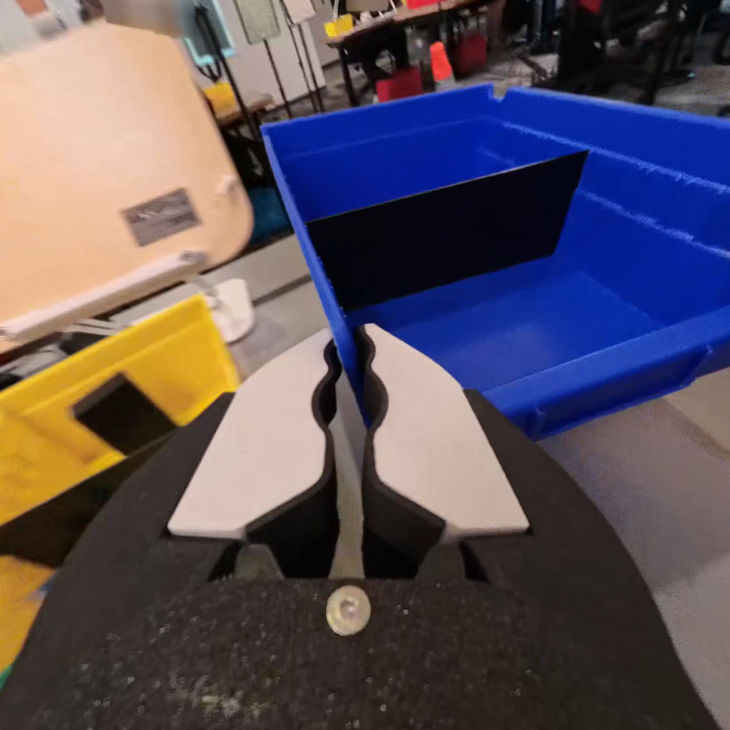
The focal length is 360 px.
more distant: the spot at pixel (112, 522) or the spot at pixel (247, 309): The spot at pixel (247, 309)
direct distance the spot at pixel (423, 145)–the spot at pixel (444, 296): 165mm
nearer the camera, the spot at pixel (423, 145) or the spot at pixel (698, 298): The spot at pixel (698, 298)
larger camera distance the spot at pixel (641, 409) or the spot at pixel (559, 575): The spot at pixel (641, 409)
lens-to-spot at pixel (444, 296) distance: 268mm
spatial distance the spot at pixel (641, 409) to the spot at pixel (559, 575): 273mm
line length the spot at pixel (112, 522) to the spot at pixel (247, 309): 466mm
